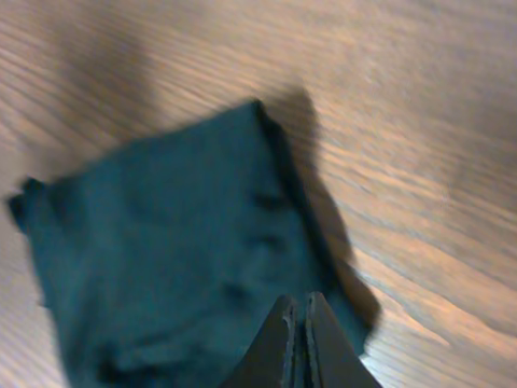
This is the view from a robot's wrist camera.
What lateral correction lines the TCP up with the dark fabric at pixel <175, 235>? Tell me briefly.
Estimate: 8.9 cm left.
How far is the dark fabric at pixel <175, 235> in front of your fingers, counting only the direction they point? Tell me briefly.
Around 13.9 cm to go.
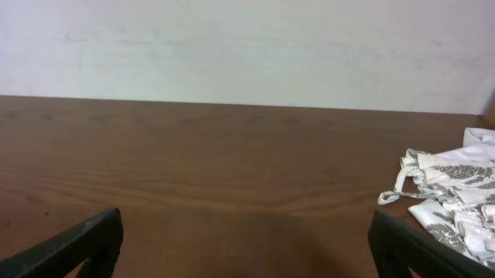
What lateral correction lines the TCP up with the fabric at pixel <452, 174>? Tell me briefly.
Estimate: 30.3 cm right.
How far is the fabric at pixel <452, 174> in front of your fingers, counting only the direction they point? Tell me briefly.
Around 24.0 cm to go.
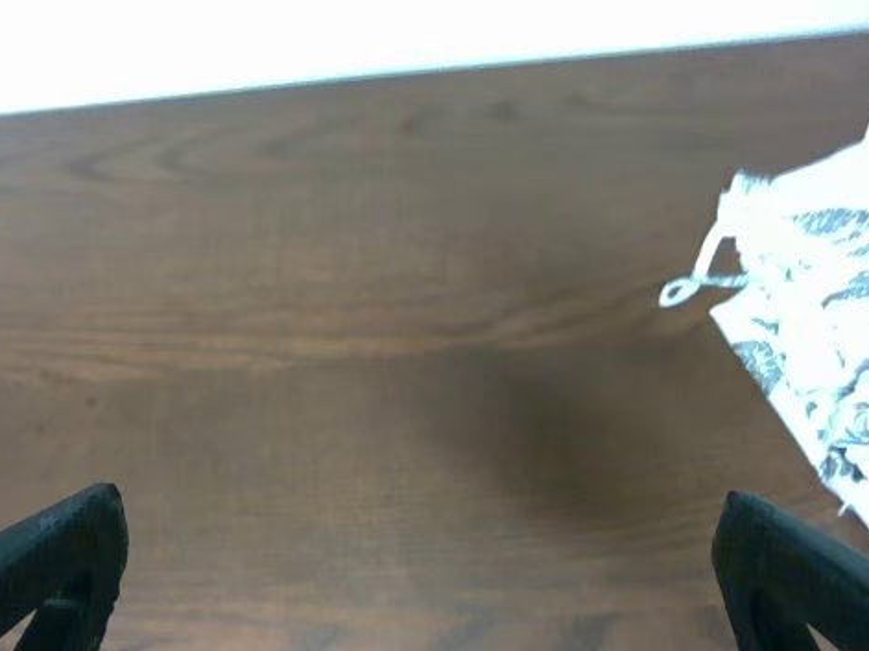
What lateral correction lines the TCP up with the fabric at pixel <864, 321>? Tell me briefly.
Estimate: 29.3 cm right.
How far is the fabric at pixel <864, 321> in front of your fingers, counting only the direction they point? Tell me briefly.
Around 28.6 cm to go.
